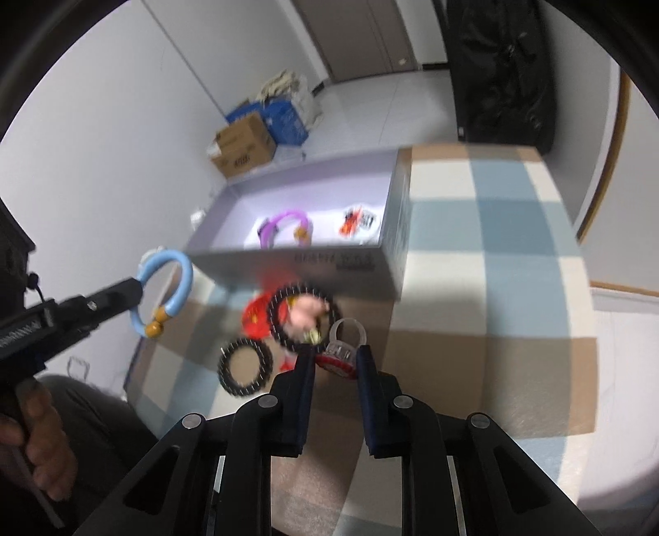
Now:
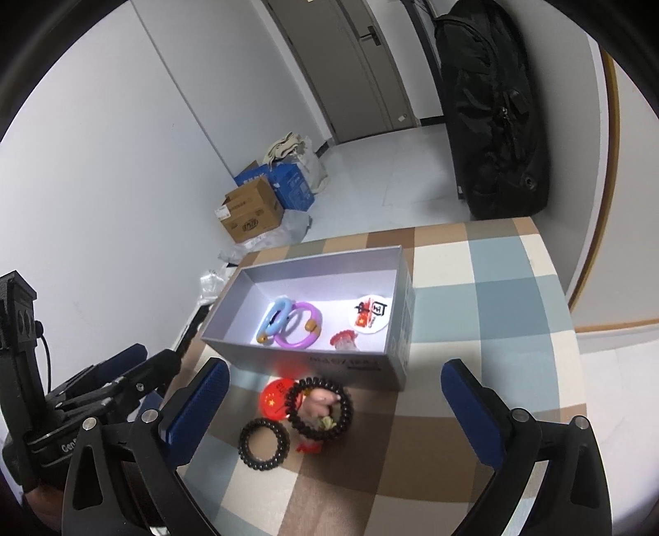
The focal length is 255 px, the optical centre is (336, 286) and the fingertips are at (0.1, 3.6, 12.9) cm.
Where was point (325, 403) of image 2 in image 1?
[311, 313]
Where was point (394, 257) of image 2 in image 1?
[390, 160]
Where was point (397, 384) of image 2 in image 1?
[393, 289]
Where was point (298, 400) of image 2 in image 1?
[282, 312]
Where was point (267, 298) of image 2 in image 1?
[254, 216]
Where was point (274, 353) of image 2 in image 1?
[258, 258]
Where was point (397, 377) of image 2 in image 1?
[393, 279]
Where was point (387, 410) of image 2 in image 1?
[382, 322]
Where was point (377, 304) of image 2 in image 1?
[369, 214]
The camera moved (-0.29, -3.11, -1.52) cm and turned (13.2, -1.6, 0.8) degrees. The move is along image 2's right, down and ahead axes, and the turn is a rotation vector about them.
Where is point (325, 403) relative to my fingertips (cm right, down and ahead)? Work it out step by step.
Match in image 1: (311, 313)
Lens distortion: too large to triangulate
Depth ≈ 17.5 cm
Right of the camera ≈ -0.8 cm
Down from the camera ≈ 8.7 cm
From the fingertips = (right, down, depth) − fingertips = (-0.8, 8.7, 17.5) − (0.1, 3.6, 12.9) = (-0.9, 5.1, 4.6) cm
Is that point where the fingertips would close? no
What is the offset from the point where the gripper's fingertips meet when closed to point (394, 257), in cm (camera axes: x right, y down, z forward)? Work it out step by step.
Match in image 1: (390, 160)
Lens distortion: too large to triangulate
Depth ≈ 20.7 cm
Right of the camera ≈ 4.9 cm
Down from the camera ≈ -2.5 cm
From the fingertips = (right, down, depth) − fingertips = (4.9, -2.5, 20.7) − (0.1, 3.6, 12.9) = (4.8, -6.1, 7.8) cm
Is that point where the fingertips would close? no
